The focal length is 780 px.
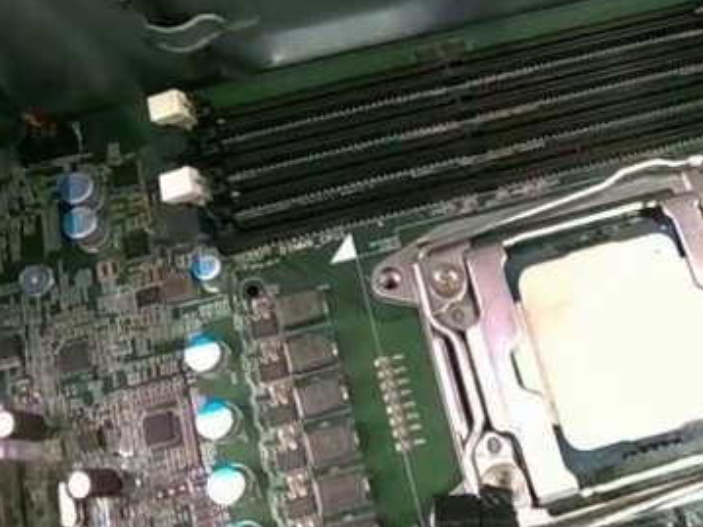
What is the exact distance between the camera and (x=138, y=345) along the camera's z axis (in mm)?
187

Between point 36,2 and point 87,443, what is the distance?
9.5 cm

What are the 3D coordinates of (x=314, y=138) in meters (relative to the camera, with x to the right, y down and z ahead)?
(-0.009, -0.031, 0.194)

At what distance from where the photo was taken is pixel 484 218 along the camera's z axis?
186 mm

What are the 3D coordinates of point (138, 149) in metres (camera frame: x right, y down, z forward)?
(-0.053, -0.029, 0.201)

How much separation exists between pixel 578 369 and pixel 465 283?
0.104ft

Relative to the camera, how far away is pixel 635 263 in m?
0.174

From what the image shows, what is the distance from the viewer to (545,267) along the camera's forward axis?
176mm

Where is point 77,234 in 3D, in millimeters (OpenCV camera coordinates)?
(-63, -7, 187)

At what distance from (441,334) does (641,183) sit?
62 mm

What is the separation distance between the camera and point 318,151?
195 mm

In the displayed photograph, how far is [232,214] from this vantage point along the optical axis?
182mm

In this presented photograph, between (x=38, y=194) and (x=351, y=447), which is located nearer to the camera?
(x=351, y=447)

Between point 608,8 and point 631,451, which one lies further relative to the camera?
point 608,8

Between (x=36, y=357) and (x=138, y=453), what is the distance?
0.110ft

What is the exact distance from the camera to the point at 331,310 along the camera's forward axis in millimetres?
185

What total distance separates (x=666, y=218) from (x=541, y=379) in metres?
0.049

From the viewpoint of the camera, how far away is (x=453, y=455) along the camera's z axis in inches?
6.86

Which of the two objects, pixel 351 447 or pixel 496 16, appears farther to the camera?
pixel 496 16

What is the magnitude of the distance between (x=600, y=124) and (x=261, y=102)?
8.6 centimetres

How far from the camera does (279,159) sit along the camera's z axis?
0.194 metres
